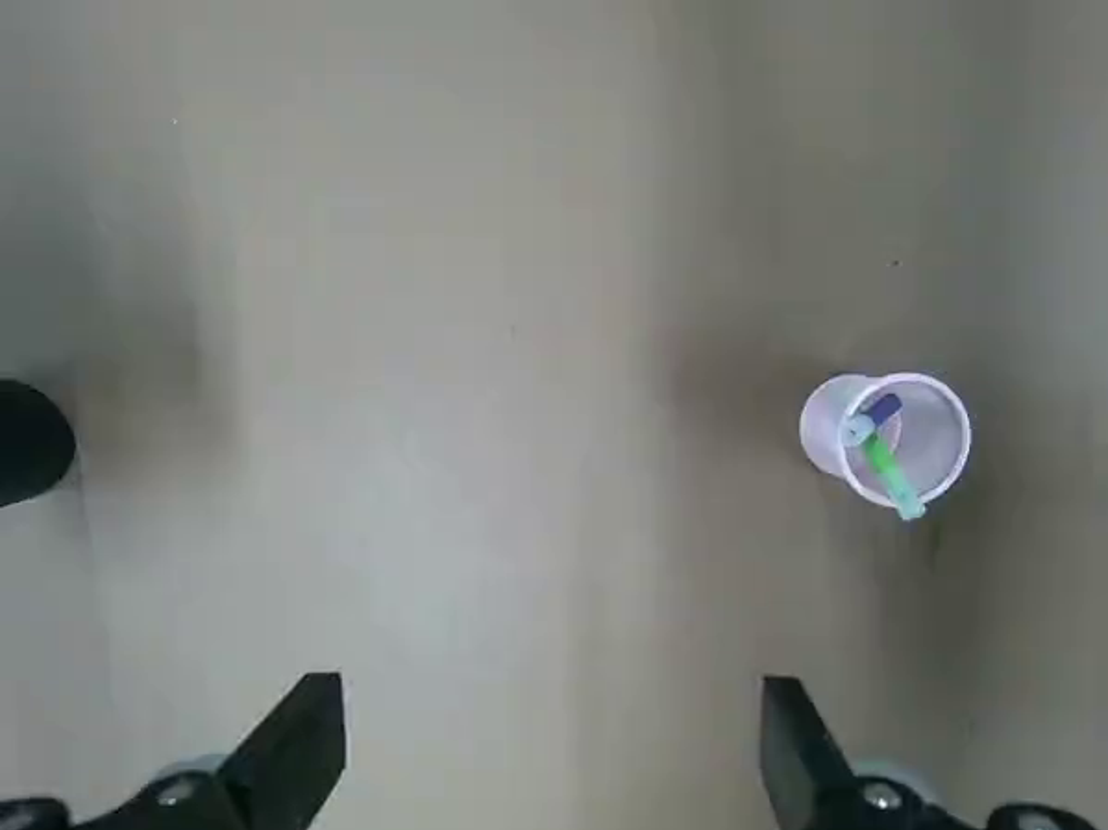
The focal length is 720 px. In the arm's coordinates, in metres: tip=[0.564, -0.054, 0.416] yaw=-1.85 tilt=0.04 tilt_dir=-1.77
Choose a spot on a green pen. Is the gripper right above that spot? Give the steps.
Green pen: pixel (896, 477)
Going straight down, the gripper lands at: (573, 453)
Error right in the picture ≈ 0.214 m
Error up in the picture ≈ -0.006 m
Picture right, in the arm's axes = (cos(yaw), sin(yaw)) = (cos(-1.85), sin(-1.85)) = (-0.276, -0.961)
Picture up, in the arm's axes = (-sin(yaw), cos(yaw)) = (0.961, -0.276)
Move = error right · picture right + error up · picture up = 0.214 · (-0.276, -0.961) + (-0.006) · (0.961, -0.276) = (-0.065, -0.204) m
Goal = tip + move = (0.564, -0.054) + (-0.065, -0.204) = (0.499, -0.258) m
Length of the move = √((-0.065)² + (-0.204)²) = 0.214 m
Lined up (within 0.02 m)? 0.214 ≥ 0.02, so no
